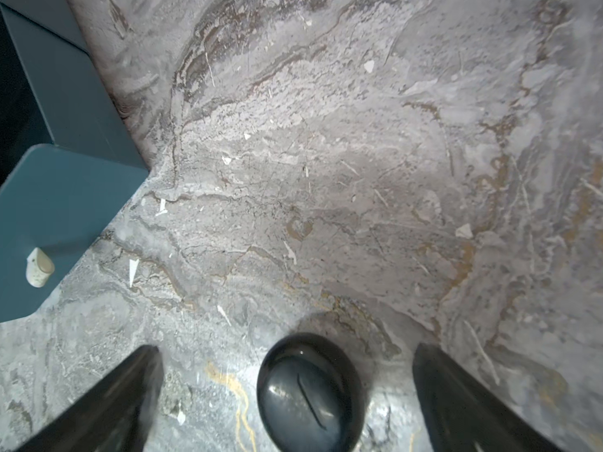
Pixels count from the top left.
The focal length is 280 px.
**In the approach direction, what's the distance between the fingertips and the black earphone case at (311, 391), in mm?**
8 millimeters.

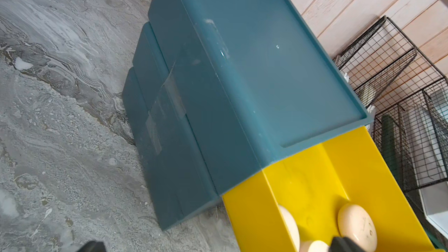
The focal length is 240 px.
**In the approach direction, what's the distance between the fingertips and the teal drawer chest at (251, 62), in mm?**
133 millimeters.

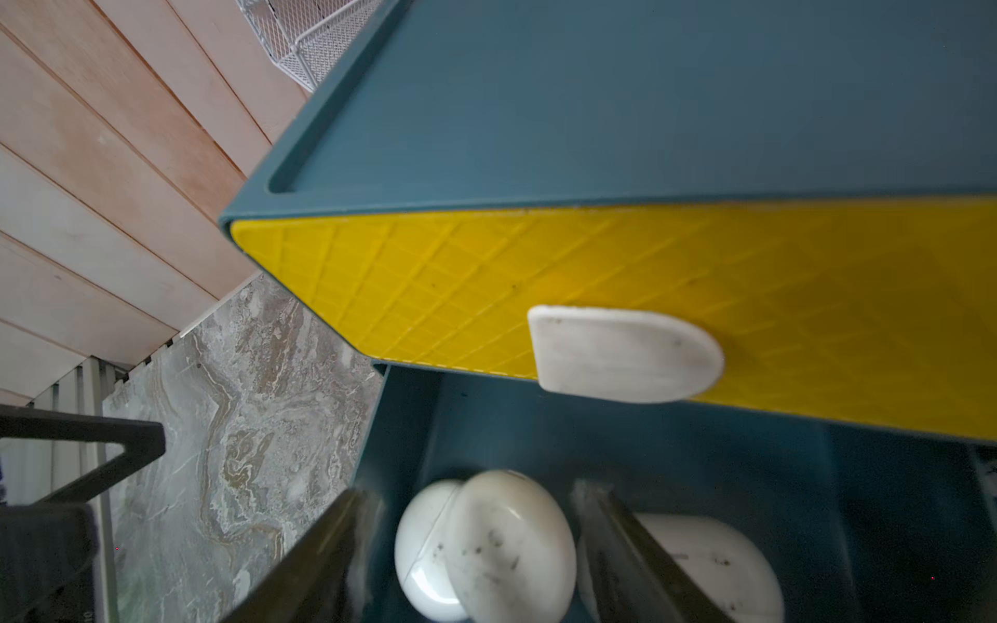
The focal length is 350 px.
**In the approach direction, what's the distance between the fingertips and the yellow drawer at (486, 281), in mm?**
7 millimeters.

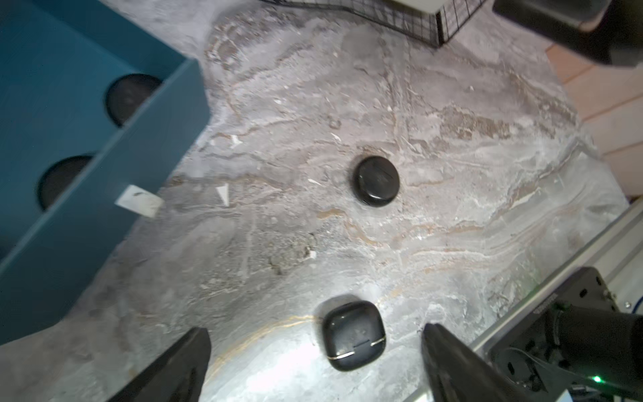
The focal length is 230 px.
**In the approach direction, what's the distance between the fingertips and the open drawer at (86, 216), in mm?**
46 millimeters.

